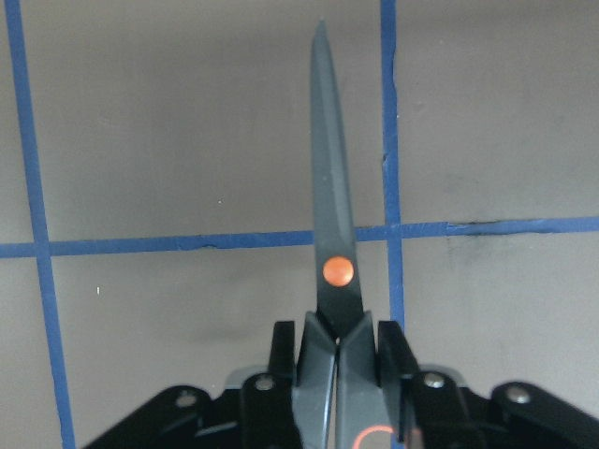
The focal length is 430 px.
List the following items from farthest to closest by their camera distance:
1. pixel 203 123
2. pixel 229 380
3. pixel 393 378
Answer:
pixel 203 123 → pixel 229 380 → pixel 393 378

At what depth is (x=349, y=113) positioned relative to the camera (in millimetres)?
290

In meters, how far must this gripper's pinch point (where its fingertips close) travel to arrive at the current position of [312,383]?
0.023

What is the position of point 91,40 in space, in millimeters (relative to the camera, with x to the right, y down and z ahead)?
(-139, -120, 283)

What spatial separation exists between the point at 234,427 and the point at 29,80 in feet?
0.930

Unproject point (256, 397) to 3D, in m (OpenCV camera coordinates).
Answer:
(-0.012, 0.044, 0.109)

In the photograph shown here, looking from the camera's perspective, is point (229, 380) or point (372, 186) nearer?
point (229, 380)

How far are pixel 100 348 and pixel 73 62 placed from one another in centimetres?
19.4

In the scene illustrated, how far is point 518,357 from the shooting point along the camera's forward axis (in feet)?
1.006

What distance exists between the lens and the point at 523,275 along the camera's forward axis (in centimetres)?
30.2

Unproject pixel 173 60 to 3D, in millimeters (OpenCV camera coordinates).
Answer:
(-86, -107, 285)

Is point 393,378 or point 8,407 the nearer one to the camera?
point 393,378

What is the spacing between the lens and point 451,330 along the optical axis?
304mm

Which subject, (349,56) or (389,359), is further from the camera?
(349,56)

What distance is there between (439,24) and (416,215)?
127 mm

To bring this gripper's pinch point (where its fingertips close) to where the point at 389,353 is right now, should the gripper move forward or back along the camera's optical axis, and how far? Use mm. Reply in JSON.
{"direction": "back", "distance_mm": 22}

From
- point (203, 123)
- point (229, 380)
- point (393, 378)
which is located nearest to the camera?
point (393, 378)

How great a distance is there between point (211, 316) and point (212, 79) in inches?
6.31

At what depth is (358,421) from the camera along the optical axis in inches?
5.55

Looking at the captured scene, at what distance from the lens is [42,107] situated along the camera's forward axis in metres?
0.286

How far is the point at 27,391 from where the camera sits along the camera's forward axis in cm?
30.5

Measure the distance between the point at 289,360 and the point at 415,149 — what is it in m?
0.202

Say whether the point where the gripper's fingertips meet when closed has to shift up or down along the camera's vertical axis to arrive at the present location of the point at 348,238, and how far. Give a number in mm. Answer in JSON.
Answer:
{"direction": "up", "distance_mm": 54}

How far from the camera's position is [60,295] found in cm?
29.9

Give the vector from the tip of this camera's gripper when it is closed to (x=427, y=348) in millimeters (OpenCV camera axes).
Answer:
(75, 30, 145)

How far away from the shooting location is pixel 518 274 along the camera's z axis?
0.302m

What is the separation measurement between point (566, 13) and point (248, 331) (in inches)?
11.99
